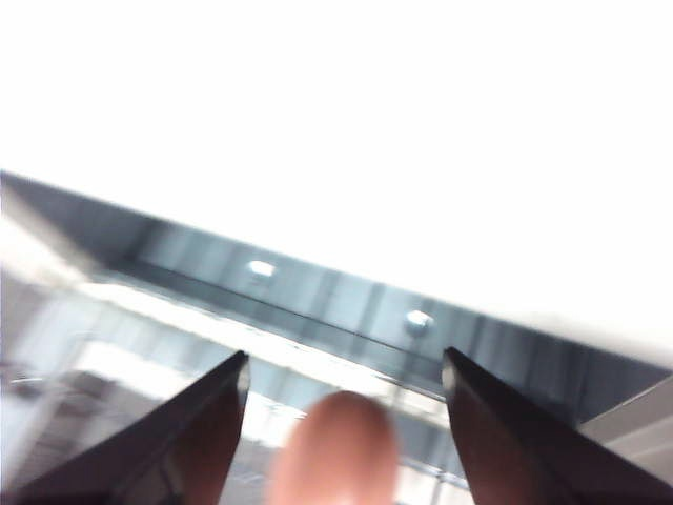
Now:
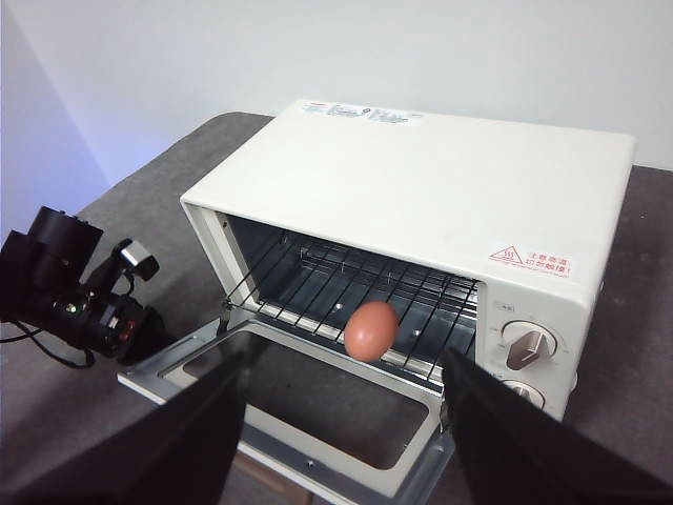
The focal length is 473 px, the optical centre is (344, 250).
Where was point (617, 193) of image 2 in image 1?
out of view
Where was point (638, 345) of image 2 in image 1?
out of view
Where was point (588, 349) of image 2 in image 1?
out of view
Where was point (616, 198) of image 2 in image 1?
out of view
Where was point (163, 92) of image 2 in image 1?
out of view
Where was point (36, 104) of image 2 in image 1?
out of view
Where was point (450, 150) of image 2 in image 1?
out of view
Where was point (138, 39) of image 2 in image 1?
out of view
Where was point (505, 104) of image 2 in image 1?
out of view
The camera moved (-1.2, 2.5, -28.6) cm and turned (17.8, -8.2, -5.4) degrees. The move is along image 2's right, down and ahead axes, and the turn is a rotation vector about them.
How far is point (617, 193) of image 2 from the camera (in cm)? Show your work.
Match in image 1: out of view, so can't triangulate
Estimated depth ≈ 35.7 cm
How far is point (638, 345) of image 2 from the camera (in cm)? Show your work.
Match in image 1: out of view, so can't triangulate
Estimated depth ≈ 48.5 cm
